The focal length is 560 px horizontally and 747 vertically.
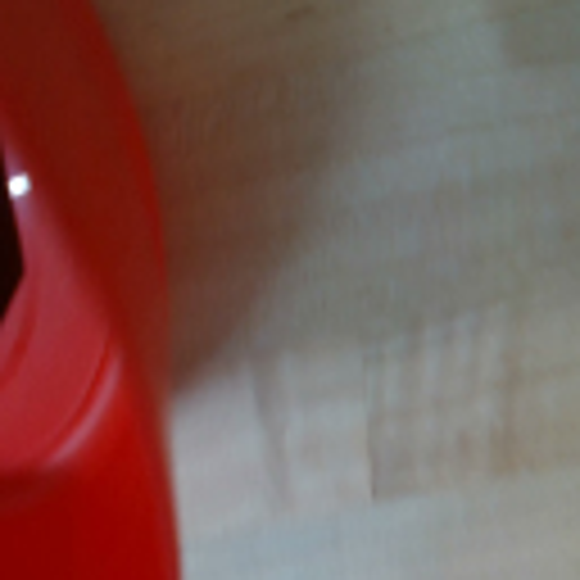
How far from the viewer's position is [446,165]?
0.319ft

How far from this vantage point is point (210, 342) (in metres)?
0.110

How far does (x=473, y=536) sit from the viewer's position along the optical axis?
132mm

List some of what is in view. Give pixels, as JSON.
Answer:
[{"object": "red bowl", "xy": [79, 342]}]

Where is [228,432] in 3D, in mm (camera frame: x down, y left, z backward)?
(23, 13, -120)

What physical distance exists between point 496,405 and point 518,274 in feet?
0.078

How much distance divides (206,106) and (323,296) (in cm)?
3.4

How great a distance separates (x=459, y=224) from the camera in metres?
0.101

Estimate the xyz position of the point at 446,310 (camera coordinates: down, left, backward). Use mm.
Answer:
(3, -30, -108)

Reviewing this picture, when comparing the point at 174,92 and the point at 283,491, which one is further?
the point at 283,491

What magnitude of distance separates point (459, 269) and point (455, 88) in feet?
0.084

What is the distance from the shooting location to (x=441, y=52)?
0.090m

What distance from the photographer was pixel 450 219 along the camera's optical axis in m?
0.101

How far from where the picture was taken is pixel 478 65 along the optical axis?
0.091m

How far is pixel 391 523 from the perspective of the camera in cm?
13.0

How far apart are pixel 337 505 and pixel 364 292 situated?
0.043 metres
